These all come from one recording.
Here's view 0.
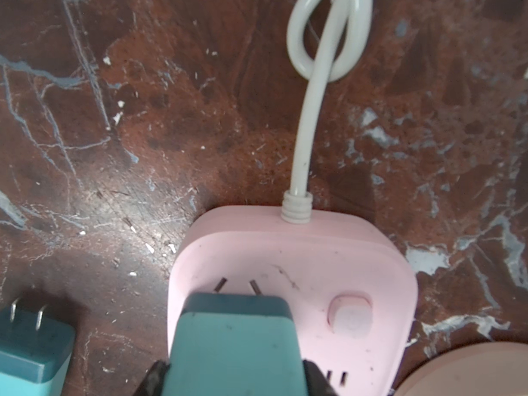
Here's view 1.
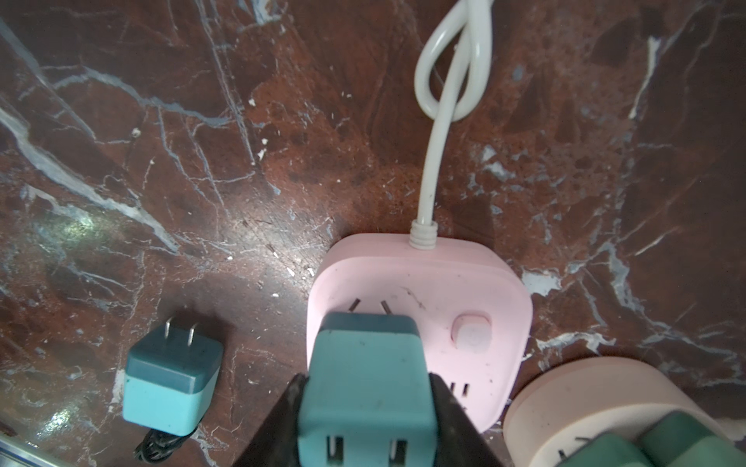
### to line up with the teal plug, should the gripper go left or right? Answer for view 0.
Left

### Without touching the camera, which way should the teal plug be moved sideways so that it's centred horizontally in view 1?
Right

